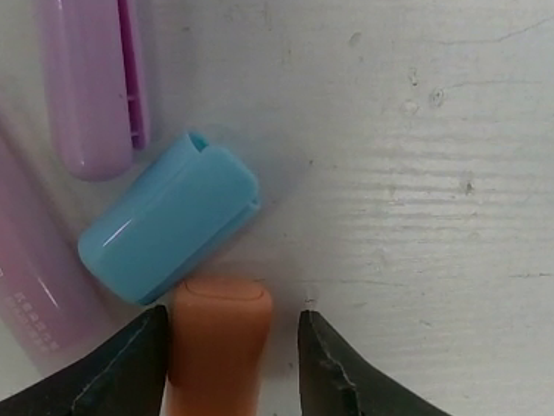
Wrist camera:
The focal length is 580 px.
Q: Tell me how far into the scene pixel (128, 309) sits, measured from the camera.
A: It's 14.5 centimetres away.
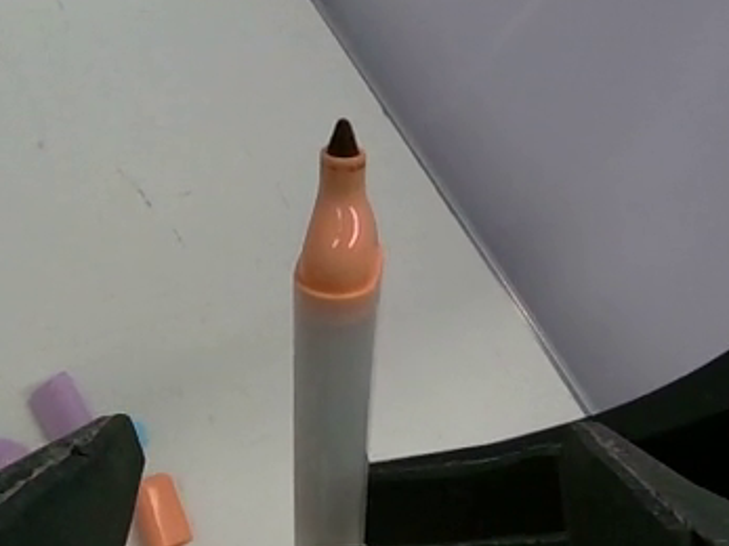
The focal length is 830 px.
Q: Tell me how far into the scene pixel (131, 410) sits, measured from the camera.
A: It's 46.6 centimetres away.
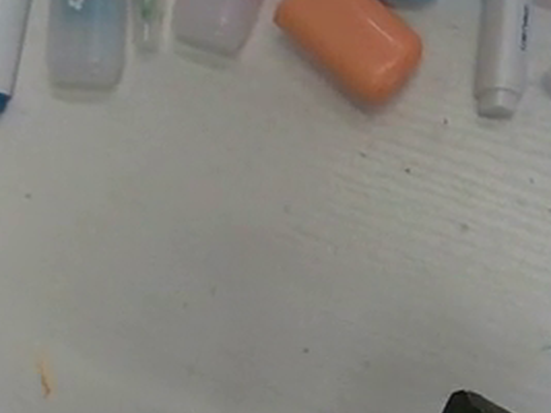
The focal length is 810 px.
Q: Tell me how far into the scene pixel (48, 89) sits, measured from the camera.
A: It's 27.0 centimetres away.
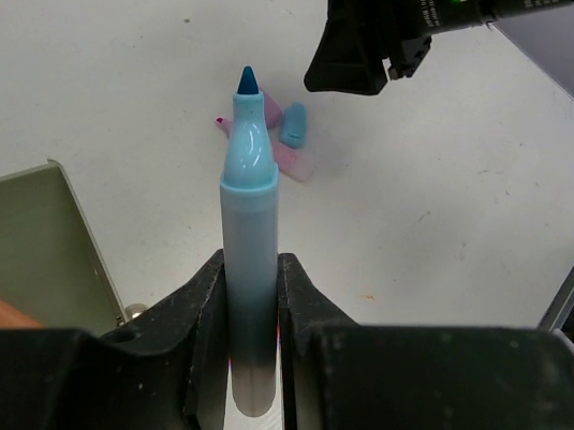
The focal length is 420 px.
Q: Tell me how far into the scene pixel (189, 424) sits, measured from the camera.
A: It's 8.2 centimetres away.
